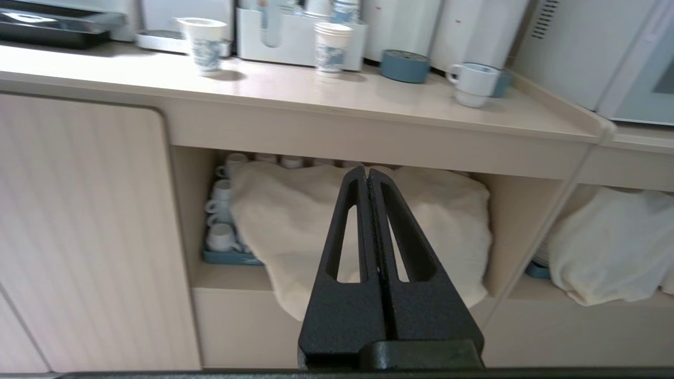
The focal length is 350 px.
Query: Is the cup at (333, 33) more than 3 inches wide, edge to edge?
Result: no
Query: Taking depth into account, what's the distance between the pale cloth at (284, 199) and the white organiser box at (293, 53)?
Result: 13.8 inches
